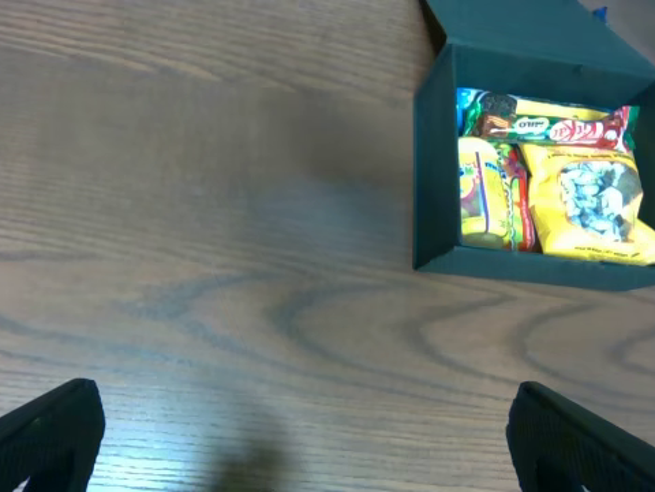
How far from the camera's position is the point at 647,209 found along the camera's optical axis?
1.305 feet

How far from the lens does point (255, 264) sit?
0.373 metres

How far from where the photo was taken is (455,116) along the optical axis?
0.365 m

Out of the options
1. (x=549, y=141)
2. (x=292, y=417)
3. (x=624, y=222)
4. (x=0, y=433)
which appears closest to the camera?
(x=0, y=433)

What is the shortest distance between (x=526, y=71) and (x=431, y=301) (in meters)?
0.224

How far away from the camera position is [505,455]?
368 mm

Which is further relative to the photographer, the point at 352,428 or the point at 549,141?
the point at 549,141

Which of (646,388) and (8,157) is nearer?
(8,157)

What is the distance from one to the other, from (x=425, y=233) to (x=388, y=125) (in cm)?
11.8

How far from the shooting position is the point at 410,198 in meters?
0.417

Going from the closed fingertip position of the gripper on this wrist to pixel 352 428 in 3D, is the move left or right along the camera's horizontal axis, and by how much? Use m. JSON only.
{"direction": "right", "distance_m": 0.026}

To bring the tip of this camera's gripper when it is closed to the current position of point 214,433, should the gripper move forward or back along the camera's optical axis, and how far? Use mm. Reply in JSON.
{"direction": "forward", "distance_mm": 237}

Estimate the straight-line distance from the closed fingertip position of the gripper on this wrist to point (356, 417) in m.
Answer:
0.281

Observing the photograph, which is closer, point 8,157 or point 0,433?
point 0,433

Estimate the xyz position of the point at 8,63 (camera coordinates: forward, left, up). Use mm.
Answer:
(382, 290, 166)

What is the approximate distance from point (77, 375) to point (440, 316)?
0.298 meters

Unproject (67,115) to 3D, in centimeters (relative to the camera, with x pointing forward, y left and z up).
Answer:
(37.9, 23.2, 11.6)

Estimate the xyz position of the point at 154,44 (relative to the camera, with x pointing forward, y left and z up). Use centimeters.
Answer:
(41.4, 16.6, 19.3)

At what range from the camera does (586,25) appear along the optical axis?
0.478 m

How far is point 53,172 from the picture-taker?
1.191ft

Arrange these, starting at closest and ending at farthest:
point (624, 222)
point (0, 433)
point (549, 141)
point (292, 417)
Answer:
point (0, 433), point (292, 417), point (624, 222), point (549, 141)

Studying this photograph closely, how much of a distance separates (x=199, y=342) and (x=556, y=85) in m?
0.392

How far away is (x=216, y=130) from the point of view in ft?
1.315

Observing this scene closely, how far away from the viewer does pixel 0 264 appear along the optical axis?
1.101 feet

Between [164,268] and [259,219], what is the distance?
9.0 cm

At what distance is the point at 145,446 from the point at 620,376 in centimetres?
40.6

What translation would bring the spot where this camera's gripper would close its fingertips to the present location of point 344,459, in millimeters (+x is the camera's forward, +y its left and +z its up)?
(250, -19, -132)
